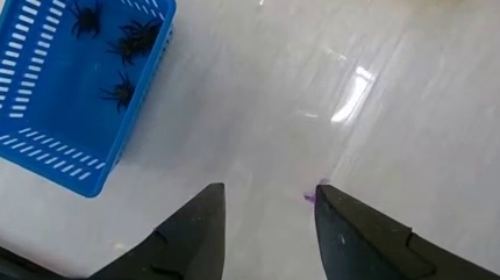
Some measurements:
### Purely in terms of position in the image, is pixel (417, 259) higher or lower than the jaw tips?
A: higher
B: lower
B: lower

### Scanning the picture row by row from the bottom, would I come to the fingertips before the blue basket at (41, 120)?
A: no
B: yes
B: yes

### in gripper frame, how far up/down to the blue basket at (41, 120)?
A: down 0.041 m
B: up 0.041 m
A: down 0.041 m

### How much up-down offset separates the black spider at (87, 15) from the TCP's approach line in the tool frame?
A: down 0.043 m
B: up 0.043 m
B: up 0.043 m

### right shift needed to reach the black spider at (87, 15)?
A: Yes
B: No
B: No

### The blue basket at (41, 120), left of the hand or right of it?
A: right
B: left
B: left

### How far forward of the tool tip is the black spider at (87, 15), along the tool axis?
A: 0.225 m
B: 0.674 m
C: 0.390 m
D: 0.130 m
A: 0.225 m

